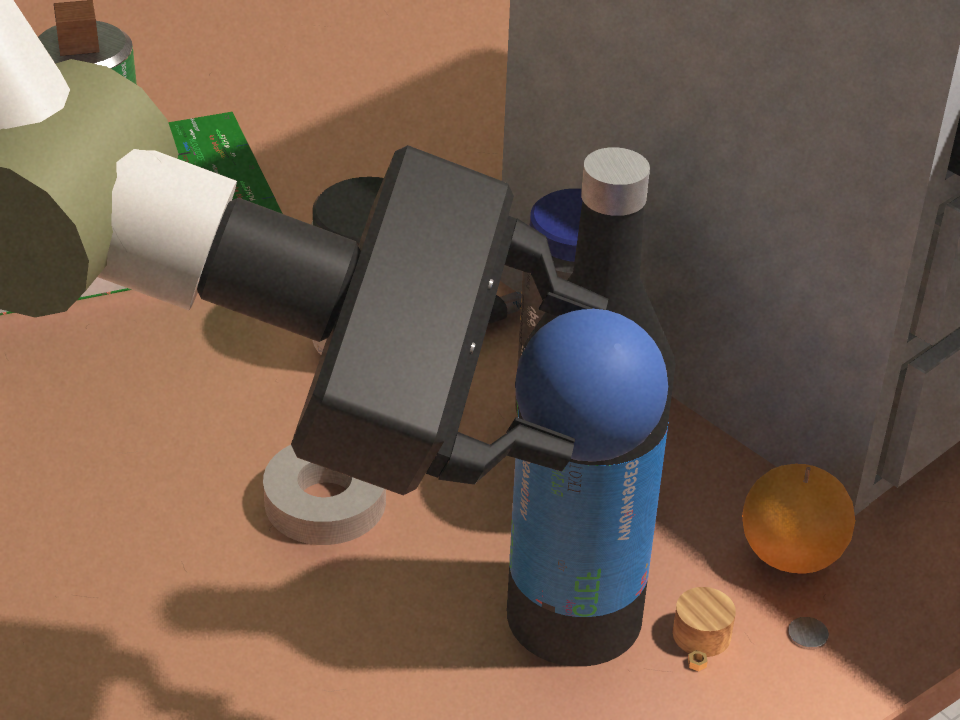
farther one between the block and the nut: the block
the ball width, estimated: 6.3 centimetres
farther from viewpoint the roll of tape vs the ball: the roll of tape
